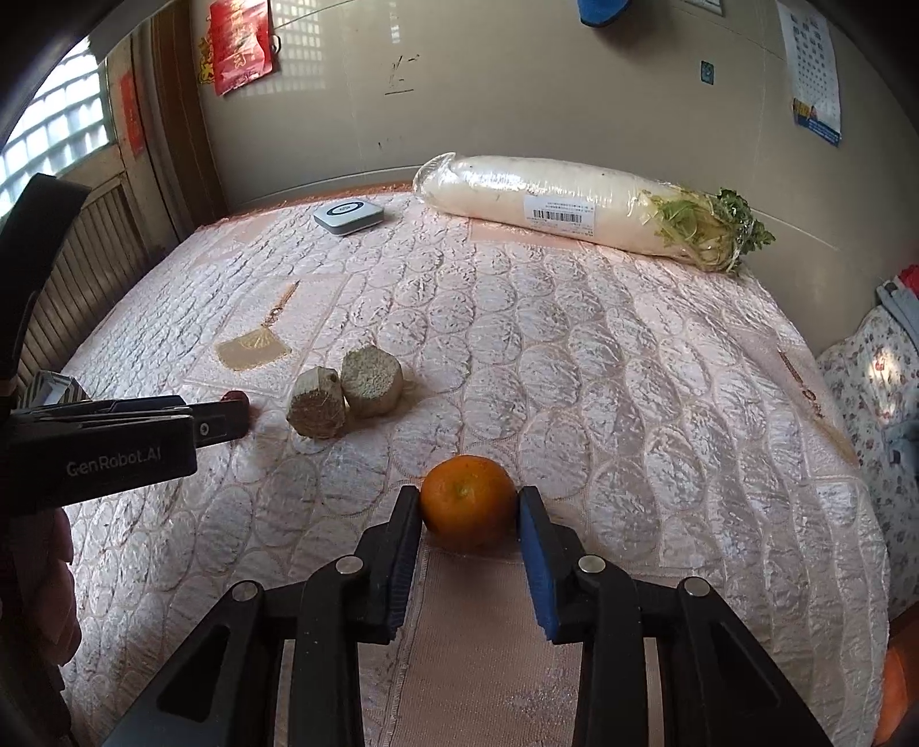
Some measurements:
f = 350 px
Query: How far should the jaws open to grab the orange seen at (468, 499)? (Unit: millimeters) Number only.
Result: 32
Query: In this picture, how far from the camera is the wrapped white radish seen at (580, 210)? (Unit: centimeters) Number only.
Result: 23.7
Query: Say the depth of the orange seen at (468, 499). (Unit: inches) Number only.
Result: 4.3
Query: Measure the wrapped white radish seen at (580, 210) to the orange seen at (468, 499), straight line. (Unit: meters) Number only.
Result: 0.243
